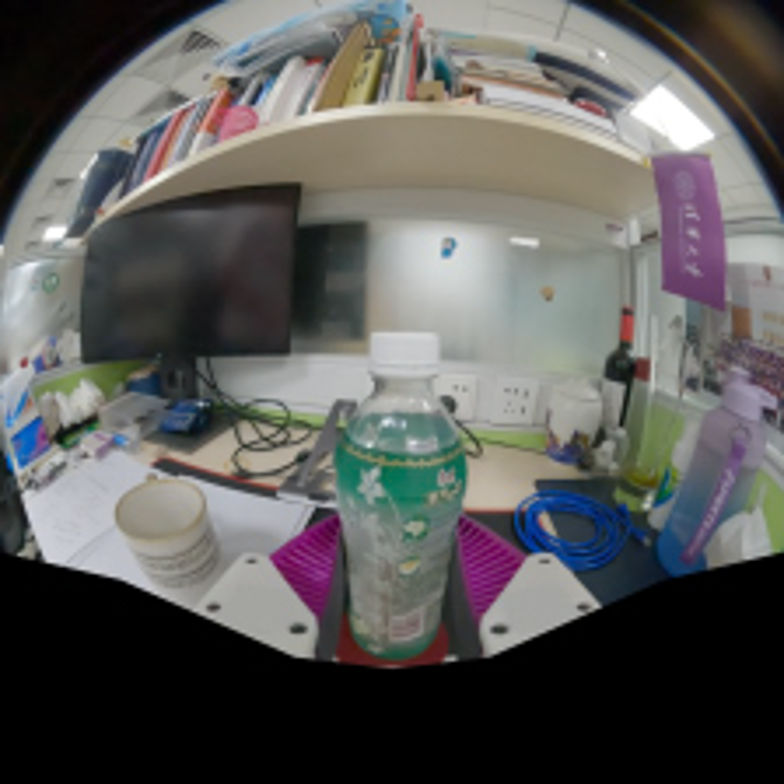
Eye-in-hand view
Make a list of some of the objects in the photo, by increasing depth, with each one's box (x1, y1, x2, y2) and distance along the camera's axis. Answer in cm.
- white cup: [116, 476, 220, 606]; 20.1 cm
- blue cable coil: [514, 490, 651, 570]; 27.1 cm
- white paper: [74, 476, 312, 606]; 28.8 cm
- dark wine bottle: [602, 308, 637, 427]; 41.7 cm
- black monitor: [80, 186, 301, 364]; 44.5 cm
- black cable: [196, 357, 315, 480]; 51.8 cm

